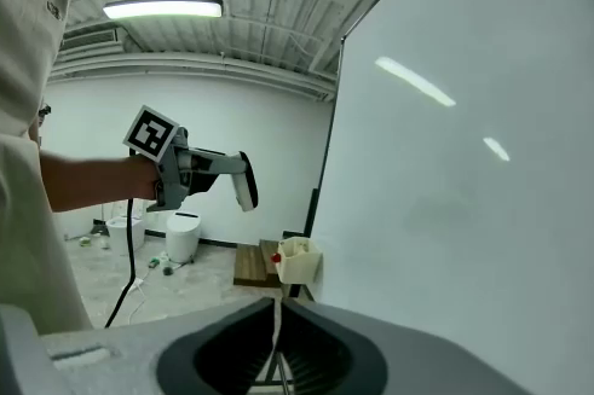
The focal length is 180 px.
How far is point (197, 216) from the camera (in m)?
2.291
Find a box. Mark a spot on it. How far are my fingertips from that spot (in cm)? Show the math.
Where the fingertips would meet: pixel (264, 293), depth ≈ 10.7 cm
Box: pixel (299, 261), depth ≈ 47.2 cm
Forward = object depth − fingertip depth = 47.2 − 10.7 = 36.5 cm
Right of the fingertips ≈ 6.9 cm
Down from the fingertips ≈ 9.0 cm
Total distance = √(forward² + right² + down²) = √(36.5² + 6.9² + 9.0²) = 38.2 cm
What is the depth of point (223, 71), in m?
2.107
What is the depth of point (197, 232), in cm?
214.1
